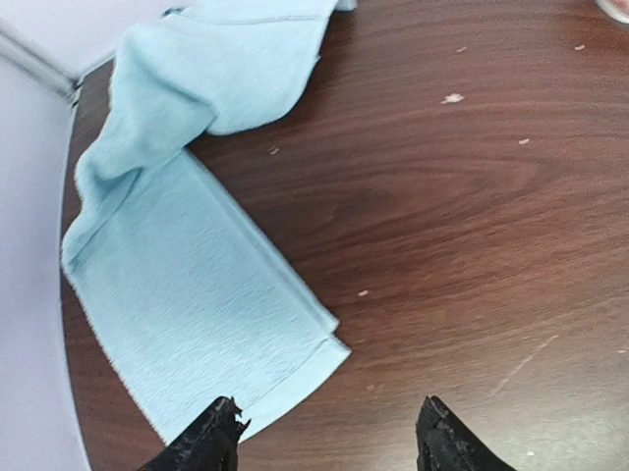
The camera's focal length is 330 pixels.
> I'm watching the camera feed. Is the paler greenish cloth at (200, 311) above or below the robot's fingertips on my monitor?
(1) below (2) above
(2) above
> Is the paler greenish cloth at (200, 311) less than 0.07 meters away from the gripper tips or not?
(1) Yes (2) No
(2) No
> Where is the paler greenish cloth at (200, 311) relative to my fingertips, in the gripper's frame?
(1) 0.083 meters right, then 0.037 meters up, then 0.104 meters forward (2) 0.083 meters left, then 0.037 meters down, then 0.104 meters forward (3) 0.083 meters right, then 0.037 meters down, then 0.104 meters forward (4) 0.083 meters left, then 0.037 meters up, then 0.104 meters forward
(2) 0.083 meters left, then 0.037 meters down, then 0.104 meters forward
